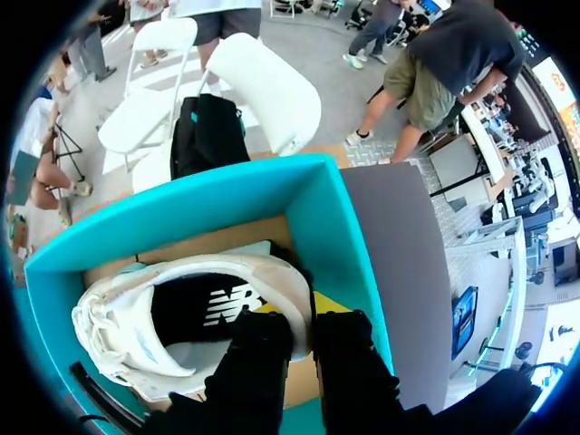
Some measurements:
the spot at pixel (154, 202) depth estimate = 8.6 centimetres
viewer distance to the spot at pixel (394, 113) = 158.0 centimetres
depth at the spot at pixel (341, 105) = 139.4 centimetres
camera depth of the spot at pixel (155, 279) = 9.0 centimetres
distance camera to the spot at pixel (437, 316) = 29.9 centimetres
depth of the spot at pixel (295, 146) = 35.7 centimetres
